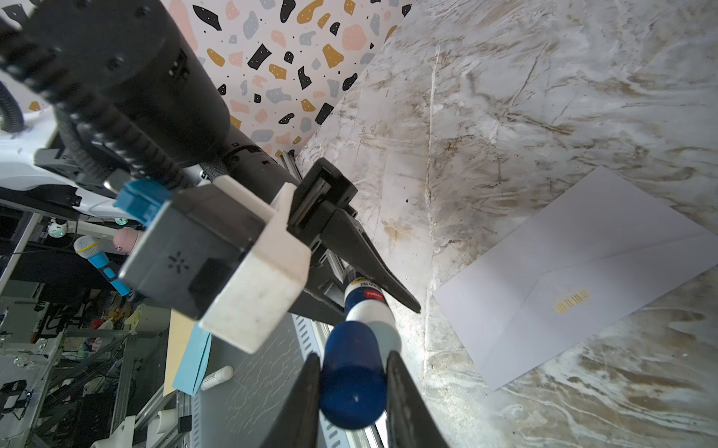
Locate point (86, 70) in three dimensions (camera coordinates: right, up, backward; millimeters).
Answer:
(-107, 57, -101)

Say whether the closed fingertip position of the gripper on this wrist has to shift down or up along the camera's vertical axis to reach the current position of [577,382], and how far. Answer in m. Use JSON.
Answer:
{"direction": "down", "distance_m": 0.083}

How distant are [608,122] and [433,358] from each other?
1.014 feet

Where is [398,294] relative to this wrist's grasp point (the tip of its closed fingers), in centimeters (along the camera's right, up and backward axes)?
(2.9, 0.8, -6.4)

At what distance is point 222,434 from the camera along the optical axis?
0.486 metres

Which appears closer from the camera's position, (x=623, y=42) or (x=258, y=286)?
(x=258, y=286)

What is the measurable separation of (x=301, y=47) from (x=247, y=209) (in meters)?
0.608

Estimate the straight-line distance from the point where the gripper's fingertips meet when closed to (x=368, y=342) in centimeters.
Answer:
1.0

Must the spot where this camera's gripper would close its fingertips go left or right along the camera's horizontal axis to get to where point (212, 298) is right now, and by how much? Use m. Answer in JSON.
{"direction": "left", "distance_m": 0.041}

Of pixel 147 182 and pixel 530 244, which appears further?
pixel 530 244

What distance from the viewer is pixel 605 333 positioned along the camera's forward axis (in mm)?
222

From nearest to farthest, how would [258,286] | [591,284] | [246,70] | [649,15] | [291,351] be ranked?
[258,286] → [591,284] → [649,15] → [291,351] → [246,70]

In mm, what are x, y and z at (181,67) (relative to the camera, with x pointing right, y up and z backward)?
(-81, 68, -118)

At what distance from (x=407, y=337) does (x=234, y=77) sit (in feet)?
1.959

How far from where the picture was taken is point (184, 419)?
569 millimetres

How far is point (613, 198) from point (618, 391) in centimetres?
16.1

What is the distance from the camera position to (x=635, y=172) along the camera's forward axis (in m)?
0.243

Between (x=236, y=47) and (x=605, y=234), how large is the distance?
665 mm

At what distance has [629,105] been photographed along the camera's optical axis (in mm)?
262

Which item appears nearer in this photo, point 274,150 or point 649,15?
point 649,15

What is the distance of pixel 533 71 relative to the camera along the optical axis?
0.336m

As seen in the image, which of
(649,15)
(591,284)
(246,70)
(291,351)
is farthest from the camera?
(246,70)

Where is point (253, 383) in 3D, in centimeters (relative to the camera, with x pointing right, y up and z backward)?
(-18.8, -28.6, -47.6)

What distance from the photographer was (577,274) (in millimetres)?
245

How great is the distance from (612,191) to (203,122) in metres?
0.356

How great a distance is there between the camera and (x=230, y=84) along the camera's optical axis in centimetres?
56.1

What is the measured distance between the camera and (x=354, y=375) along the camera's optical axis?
0.268 feet
